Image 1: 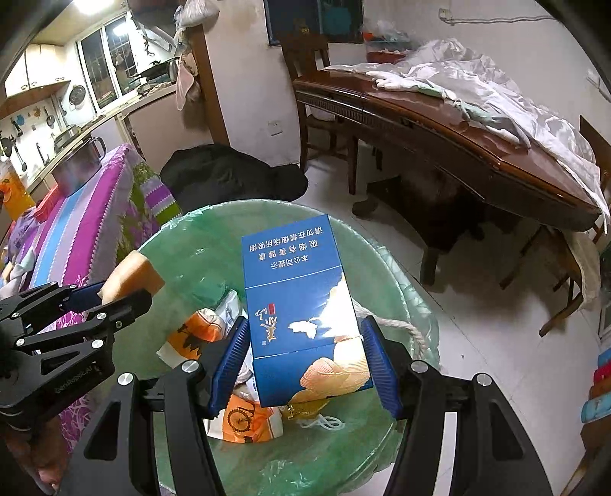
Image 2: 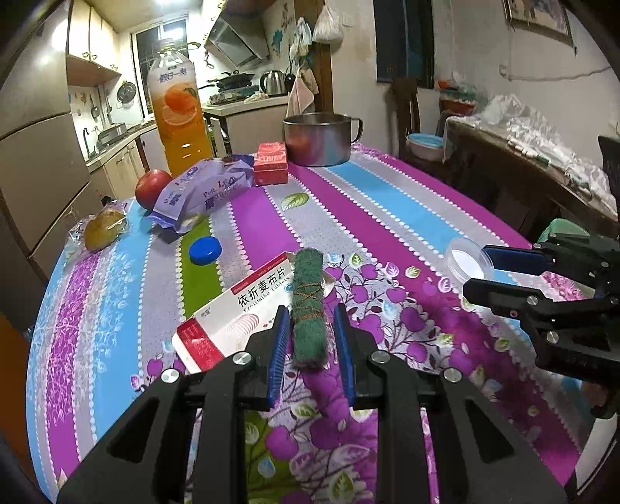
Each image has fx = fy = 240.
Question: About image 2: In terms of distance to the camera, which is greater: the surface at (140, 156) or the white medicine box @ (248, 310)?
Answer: surface at (140, 156)

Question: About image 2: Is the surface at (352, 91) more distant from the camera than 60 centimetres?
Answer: yes

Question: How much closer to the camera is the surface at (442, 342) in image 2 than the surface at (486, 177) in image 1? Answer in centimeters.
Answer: 7.9

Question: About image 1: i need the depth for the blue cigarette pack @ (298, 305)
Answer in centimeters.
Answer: 11.8

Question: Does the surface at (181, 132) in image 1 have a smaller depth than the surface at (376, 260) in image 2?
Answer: no

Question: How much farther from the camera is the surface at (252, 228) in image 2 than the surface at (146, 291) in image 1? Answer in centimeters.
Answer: 15.6

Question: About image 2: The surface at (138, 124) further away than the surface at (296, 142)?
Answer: yes

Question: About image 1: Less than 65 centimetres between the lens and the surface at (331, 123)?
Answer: no

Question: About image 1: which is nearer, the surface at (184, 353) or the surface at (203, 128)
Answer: surface at (184, 353)

